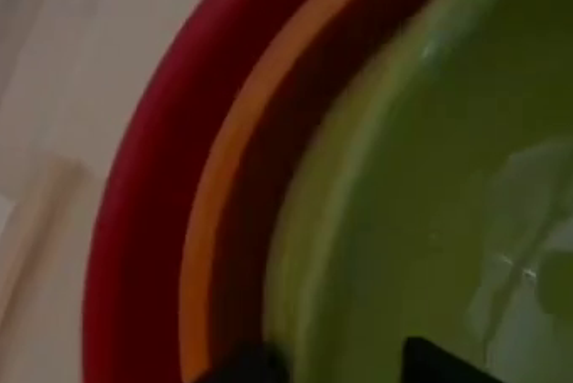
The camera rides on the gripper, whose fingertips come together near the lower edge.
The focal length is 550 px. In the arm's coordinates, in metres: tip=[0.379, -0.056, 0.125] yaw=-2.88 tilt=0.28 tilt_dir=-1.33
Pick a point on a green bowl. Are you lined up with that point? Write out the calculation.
Green bowl: pixel (531, 221)
Spot straight below the gripper: (320, 297)
Offset right in the picture ≈ 0.056 m
Offset up in the picture ≈ 0.030 m
Picture right, in the arm's axes = (cos(yaw), sin(yaw)) = (cos(-2.88), sin(-2.88)) = (-0.966, -0.259)
Picture up, in the arm's axes = (-sin(yaw), cos(yaw)) = (0.259, -0.966)
Move = offset right × picture right + offset up × picture up = 0.056 × (-0.966, -0.259) + 0.030 × (0.259, -0.966) = (-0.046, -0.043) m
New position = tip + move = (0.379, -0.056) + (-0.046, -0.043) = (0.333, -0.099) m
Length of the move = √((-0.046)² + (-0.043)²) = 0.063 m
Lined up (within 0.02 m)? 0.063 ≥ 0.02, so no
